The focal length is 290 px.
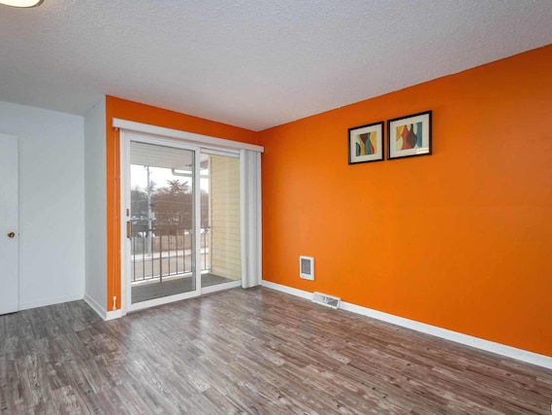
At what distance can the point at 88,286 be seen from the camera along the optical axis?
389 centimetres

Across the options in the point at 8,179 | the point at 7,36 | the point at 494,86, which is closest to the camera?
the point at 7,36

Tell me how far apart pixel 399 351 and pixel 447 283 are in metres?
0.83

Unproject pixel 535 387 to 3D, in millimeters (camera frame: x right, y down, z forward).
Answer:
(1817, 1255, 2045)

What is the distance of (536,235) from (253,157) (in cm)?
357

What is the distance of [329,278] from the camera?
3825mm

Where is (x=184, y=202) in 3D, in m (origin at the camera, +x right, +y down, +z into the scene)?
(-1.27, -0.07, 4.02)

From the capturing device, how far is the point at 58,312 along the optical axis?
11.5ft

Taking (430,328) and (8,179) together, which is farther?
(8,179)

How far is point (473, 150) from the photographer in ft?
8.76

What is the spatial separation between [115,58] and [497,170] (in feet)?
11.3

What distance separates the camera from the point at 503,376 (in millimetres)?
2173

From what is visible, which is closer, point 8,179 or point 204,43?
point 204,43

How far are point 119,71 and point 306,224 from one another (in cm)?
282

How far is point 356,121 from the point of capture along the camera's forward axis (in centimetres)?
352

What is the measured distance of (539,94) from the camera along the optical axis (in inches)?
92.8

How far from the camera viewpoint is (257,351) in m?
2.55

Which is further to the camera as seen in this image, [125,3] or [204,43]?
[204,43]

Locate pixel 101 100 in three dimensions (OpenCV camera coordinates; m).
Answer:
(-2.06, -1.26, 3.39)

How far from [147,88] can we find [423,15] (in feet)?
8.60

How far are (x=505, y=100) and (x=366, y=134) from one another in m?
1.29

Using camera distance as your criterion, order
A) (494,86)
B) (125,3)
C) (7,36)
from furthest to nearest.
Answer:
(494,86), (7,36), (125,3)

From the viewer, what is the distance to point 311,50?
236cm
